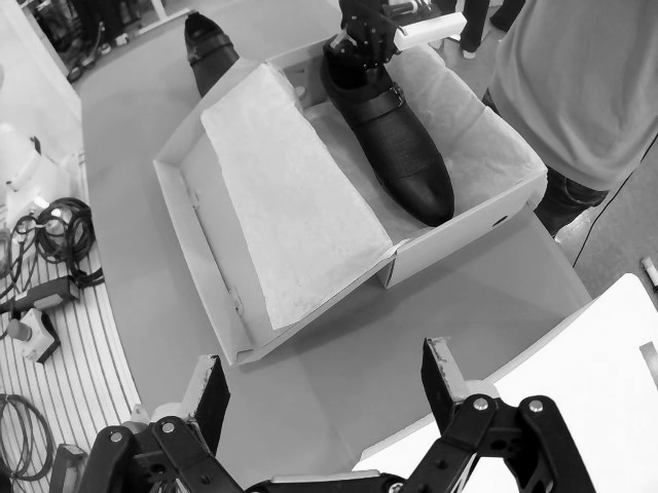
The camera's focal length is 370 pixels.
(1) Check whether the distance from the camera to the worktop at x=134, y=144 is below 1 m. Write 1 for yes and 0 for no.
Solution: 1
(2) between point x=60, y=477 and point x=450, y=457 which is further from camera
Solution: point x=60, y=477
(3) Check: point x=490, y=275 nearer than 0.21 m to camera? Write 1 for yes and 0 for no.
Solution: 0
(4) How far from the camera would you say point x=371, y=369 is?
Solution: 0.419 m
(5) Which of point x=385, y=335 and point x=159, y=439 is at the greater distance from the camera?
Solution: point x=385, y=335
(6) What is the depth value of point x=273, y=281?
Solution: 0.422 m
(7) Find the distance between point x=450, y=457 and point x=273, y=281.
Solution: 0.357 m
